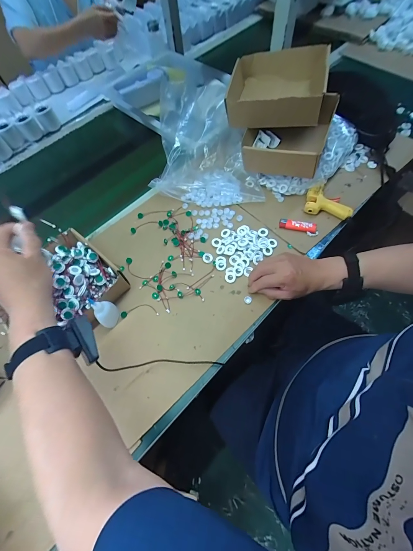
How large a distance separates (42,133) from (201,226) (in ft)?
2.171

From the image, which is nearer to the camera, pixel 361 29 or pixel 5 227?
pixel 5 227

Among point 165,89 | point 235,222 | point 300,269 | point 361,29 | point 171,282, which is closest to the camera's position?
point 300,269

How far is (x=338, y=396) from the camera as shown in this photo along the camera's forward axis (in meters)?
0.356

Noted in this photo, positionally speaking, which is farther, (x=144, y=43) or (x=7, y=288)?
(x=144, y=43)

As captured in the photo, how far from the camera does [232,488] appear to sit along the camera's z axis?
3.175 feet

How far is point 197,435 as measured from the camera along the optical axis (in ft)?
3.274

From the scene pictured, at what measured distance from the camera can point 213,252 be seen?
1.854 ft

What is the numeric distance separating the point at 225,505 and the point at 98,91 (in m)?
1.561

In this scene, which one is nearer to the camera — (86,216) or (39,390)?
(39,390)

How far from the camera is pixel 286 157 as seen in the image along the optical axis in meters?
0.546

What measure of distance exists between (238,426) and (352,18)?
156.7 cm

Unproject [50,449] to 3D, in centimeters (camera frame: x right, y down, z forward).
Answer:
(-14.4, 16.0, 22.8)

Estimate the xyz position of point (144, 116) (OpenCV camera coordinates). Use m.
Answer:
(-0.187, -0.478, 0.742)

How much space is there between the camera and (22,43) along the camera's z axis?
81.7cm

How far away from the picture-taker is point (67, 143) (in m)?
0.813

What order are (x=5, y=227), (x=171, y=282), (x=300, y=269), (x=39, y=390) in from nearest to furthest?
(x=39, y=390) → (x=5, y=227) → (x=300, y=269) → (x=171, y=282)

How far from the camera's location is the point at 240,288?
526 millimetres

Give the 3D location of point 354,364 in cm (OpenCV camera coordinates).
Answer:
(22.5, 13.6, 37.7)

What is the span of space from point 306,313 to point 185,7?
1.358 meters

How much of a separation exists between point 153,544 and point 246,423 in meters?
0.365

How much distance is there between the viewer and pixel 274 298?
50.1 centimetres

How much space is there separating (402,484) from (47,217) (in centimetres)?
82.0
